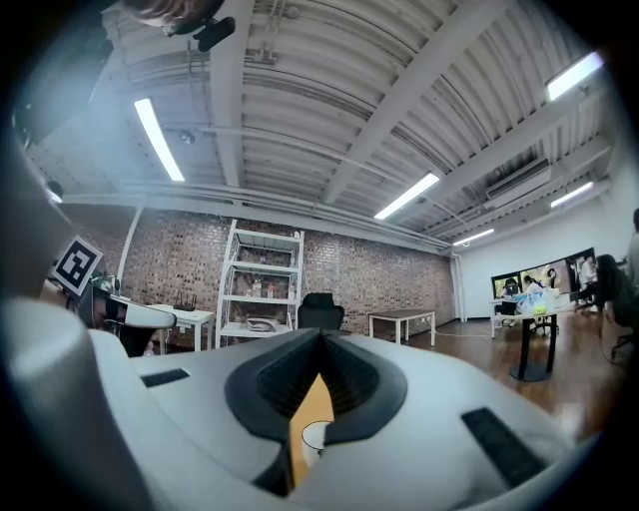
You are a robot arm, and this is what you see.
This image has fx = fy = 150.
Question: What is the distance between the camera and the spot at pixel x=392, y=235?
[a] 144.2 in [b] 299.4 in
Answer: [a]

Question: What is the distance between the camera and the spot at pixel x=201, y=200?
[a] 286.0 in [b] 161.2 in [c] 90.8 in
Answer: [c]

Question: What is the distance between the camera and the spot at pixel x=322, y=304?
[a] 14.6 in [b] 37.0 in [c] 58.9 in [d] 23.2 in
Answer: [c]

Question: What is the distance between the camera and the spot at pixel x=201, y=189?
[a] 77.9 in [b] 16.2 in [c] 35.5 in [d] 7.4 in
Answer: [a]

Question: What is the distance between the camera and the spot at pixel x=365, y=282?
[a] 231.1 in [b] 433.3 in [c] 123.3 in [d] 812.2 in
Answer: [c]

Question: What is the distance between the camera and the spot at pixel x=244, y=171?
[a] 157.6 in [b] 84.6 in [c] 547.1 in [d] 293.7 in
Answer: [b]

